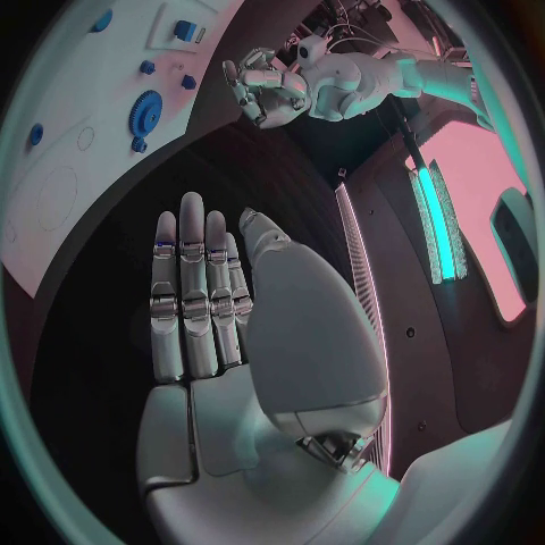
more distant: the spot at 158,153 or the spot at 357,125: The spot at 357,125
more distant: the spot at 370,270 or the spot at 358,177: The spot at 358,177
more distant: the spot at 340,203 or the spot at 380,245: The spot at 340,203
the spot at 323,202 observed depth: 1.75 m
the spot at 370,270 ↔ the spot at 340,203 distance: 1.38 m
point-to-point distance the spot at 323,202–the spot at 357,125: 1.71 m
Distance (the spot at 158,153, the spot at 380,245): 1.94 m
